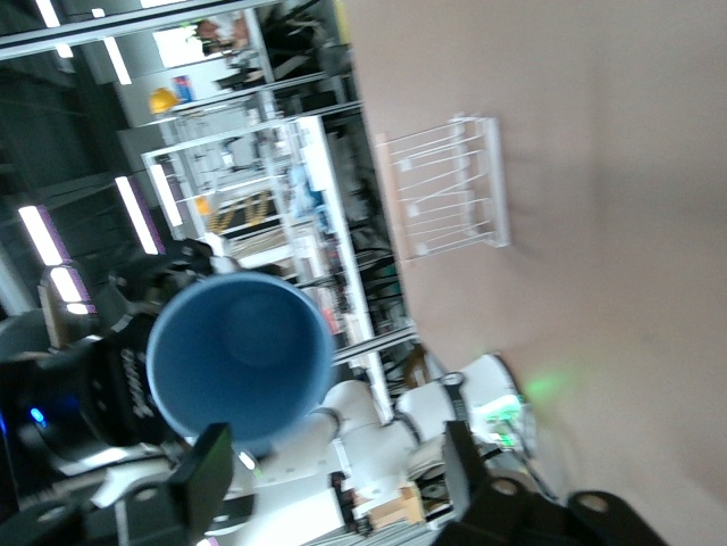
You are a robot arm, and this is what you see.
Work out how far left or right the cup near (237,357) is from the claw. 5 cm to the left
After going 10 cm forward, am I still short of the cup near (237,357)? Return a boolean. False
